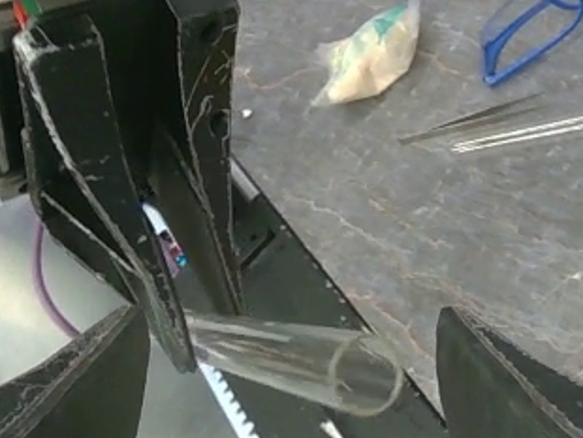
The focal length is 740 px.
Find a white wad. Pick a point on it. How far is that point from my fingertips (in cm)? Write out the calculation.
Where the fingertips would meet: at (291, 322), depth ≈ 14.9 cm
White wad: at (371, 59), depth ≈ 58.9 cm
Ahead = object depth - fingertip depth = 58.9 - 14.9 = 44.0 cm
Right of the fingertips ≈ 5.8 cm
Down from the fingertips ≈ -14.9 cm
Total distance = √(ahead² + right² + down²) = √(44.0² + 5.8² + (-14.9)²) = 46.8 cm
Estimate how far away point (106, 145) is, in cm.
22.4
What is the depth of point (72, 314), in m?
0.718
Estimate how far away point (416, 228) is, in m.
0.543
